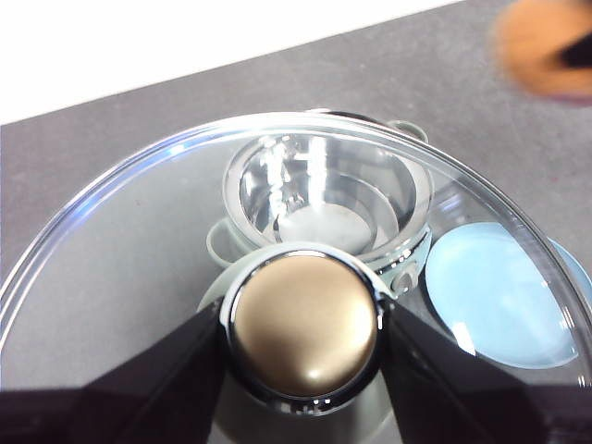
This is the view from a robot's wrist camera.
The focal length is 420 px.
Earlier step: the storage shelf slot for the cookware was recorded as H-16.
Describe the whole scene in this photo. A clear, see-through lid with a round brownish-gold knob fills much of the view, with a shiny metal pot visible through it. A light blue round item lies to the right on a dark grey surface. A blurry orange object shows in the top right corner, and the area at the top left is plain white.
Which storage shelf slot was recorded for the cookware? Slot H-16
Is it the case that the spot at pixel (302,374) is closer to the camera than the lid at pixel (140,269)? Yes.
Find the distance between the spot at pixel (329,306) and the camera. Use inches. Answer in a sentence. In this image, the depth of the spot at pixel (329,306) is roughly 4.2 in.
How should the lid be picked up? Grip it firmly by the knob in the middle and lift it level.
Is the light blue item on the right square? No, it is round.
